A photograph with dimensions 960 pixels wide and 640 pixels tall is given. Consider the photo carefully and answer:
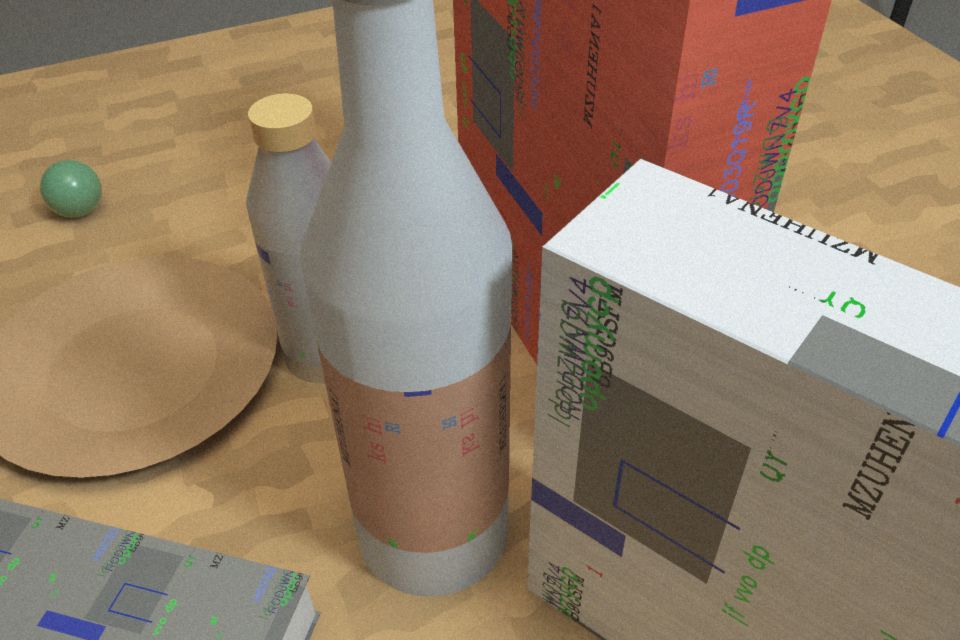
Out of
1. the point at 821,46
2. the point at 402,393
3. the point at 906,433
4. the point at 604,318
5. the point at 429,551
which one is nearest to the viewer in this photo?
the point at 906,433

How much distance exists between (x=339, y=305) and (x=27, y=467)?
26.4 cm

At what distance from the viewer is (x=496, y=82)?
0.459 m

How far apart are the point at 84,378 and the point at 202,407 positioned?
8.2cm

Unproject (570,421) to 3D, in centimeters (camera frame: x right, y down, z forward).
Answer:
(3.3, 3.7, 32.5)

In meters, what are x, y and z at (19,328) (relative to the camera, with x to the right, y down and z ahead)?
(-0.277, 0.005, 0.542)

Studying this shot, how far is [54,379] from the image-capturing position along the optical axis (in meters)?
0.525

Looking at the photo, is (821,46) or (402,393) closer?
(402,393)

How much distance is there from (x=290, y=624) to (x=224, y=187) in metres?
0.369

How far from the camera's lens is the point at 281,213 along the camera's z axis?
44.0 cm

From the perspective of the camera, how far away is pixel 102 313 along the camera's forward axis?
0.561 meters

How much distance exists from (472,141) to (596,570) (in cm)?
25.9

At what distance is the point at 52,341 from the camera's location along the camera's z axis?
54.2 centimetres

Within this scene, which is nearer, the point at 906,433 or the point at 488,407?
the point at 906,433

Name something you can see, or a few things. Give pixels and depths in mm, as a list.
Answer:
- ball [70, 188]: 611 mm

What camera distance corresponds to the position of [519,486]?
1.549 ft

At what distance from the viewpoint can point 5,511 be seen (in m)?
0.425

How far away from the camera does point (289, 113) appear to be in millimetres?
423
